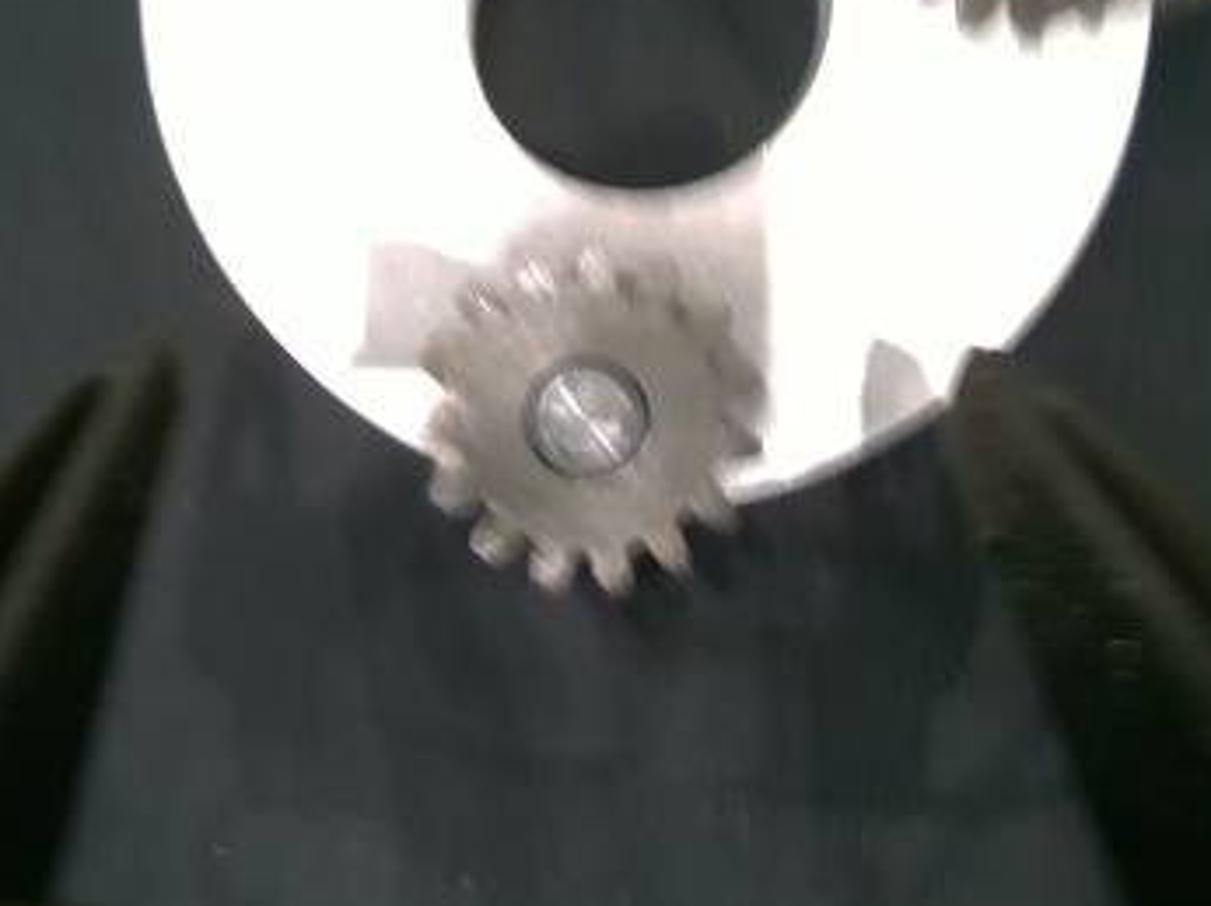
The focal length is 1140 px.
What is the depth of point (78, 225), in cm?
17.0
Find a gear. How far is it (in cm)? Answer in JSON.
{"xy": [589, 362], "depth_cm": 13.1}
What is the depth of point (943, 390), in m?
0.163
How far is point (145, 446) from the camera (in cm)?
11.4
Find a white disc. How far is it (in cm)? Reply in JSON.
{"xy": [883, 239], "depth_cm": 16.0}
